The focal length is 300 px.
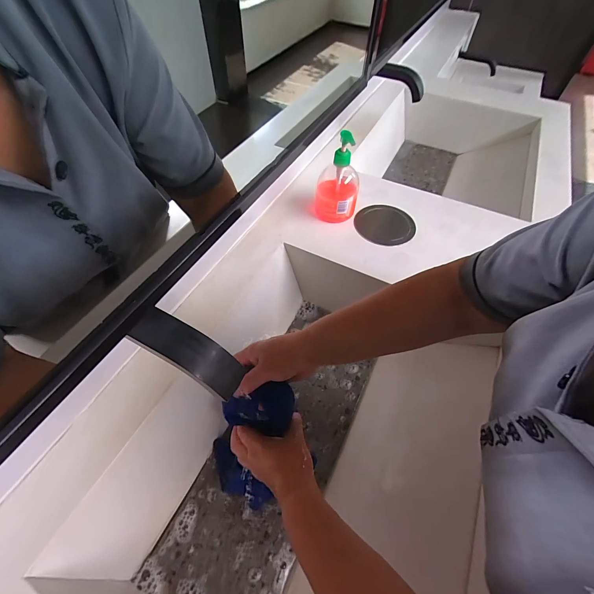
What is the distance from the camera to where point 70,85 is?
0.28 m

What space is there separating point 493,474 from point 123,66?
0.50 metres

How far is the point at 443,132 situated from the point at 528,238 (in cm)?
106.1

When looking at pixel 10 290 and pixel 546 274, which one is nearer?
pixel 546 274

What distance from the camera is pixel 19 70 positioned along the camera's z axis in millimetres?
237

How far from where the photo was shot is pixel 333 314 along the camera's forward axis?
0.36m

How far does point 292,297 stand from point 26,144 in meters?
0.49

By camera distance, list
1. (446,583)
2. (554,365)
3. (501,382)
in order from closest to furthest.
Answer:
1. (554,365)
2. (501,382)
3. (446,583)

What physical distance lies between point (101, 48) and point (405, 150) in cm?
102.1

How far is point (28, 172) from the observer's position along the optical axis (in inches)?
11.56

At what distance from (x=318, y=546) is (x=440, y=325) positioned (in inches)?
9.99

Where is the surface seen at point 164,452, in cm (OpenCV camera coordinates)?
(-20.4, 24.0, 46.9)

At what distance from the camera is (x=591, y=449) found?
5.57 inches

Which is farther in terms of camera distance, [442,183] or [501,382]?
[442,183]

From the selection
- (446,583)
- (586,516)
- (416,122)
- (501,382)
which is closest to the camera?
(586,516)

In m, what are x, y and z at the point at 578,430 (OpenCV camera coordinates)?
(0.143, 0.068, 0.155)

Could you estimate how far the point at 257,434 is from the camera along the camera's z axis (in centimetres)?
39.3

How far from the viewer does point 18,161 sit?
284 millimetres

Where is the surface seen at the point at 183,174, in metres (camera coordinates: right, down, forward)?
(-0.145, -0.157, 0.389)

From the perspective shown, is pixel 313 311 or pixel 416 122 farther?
pixel 416 122

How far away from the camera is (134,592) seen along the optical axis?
41.7 cm

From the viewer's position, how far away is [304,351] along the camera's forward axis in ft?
1.17

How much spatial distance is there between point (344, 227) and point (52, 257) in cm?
48.2
